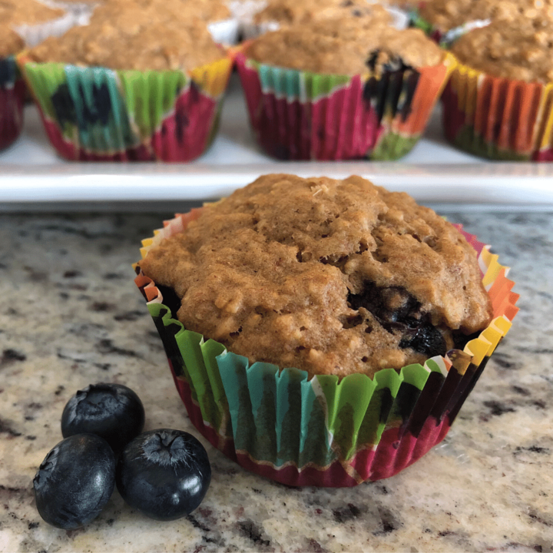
Say the depth of the blurred background muffin seen at (342, 87). (Unit: inches) Use a full sentence.
Answer:
The blurred background muffin seen at (342, 87) sits 10.0 in from the camera.
Say the depth of the blueberry with stem scar seen at (163, 474). (Unit: inches) Use a full sentence.
Answer:
The blueberry with stem scar seen at (163, 474) sits 6.3 in from the camera.
Say the depth of the pleated cupcake liner seen at (322, 405). (Unit: inches) Use a full sentence.
Answer:
The pleated cupcake liner seen at (322, 405) sits 6.3 in from the camera.
Say the depth of the cracked muffin crust seen at (323, 276). (Unit: inches) Use a full sentence.
Answer:
The cracked muffin crust seen at (323, 276) sits 6.5 in from the camera.
Say the depth of the fresh blueberry seen at (74, 481). (Unit: inches) Use a full sentence.
Answer:
The fresh blueberry seen at (74, 481) sits 6.2 in from the camera.
Say the depth of the muffin seen at (323, 325). (Unit: inches) Use a full sentence.
Answer:
The muffin seen at (323, 325) sits 6.4 in from the camera.
